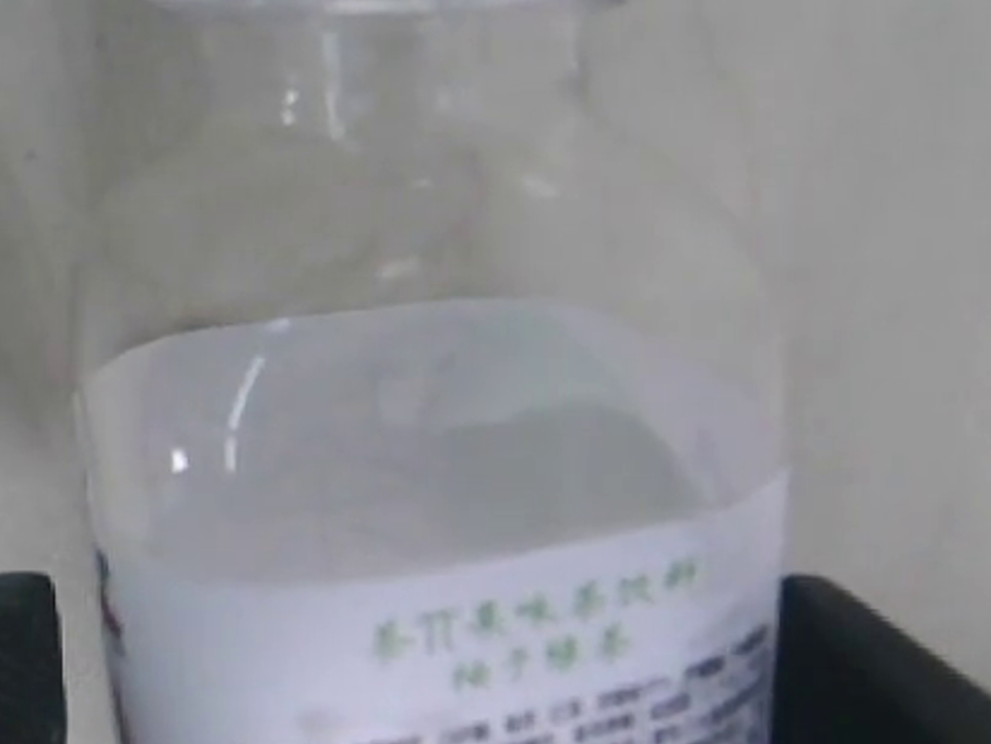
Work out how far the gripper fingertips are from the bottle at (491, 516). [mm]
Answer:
37 millimeters
